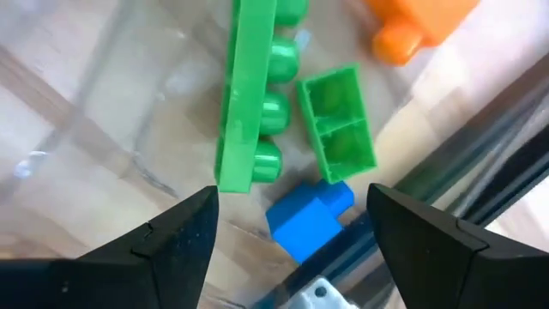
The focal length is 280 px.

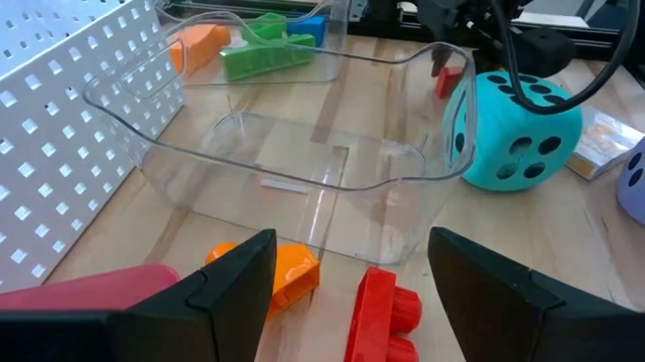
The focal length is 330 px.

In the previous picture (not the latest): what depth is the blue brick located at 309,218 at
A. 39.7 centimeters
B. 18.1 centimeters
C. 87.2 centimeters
B.
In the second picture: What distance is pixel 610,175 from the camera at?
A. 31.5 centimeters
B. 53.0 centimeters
A.
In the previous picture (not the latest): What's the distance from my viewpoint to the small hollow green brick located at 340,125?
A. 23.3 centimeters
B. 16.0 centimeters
B.
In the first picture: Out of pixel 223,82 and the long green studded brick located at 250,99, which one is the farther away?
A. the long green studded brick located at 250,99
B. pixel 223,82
B.
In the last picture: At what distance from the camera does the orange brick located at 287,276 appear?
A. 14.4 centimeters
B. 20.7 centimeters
B.
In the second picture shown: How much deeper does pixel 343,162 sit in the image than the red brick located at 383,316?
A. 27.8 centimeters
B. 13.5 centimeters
B.
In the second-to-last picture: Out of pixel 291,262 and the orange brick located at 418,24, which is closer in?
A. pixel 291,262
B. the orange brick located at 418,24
B.
